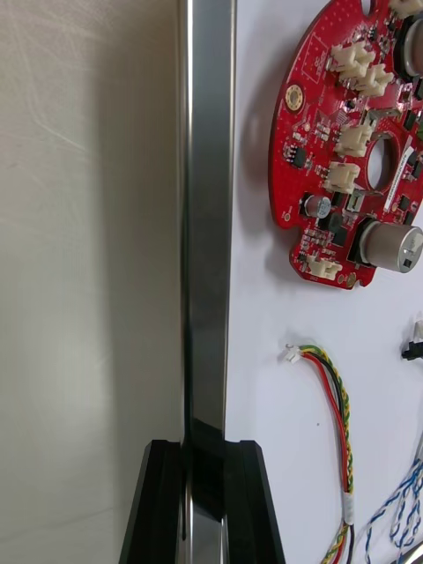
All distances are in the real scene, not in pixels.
Going straight from point [297, 316] to point [361, 344] covers 0.056 m.
Point [377, 204] and point [410, 233] sit about 0.022 m from each other.
By my estimate, point [242, 274] is 0.137 m from the camera.
The segment joining point [126, 457] and point [108, 181] has a length of 0.105 m.
Point [410, 233] has a depth from the camera of 0.135 m.
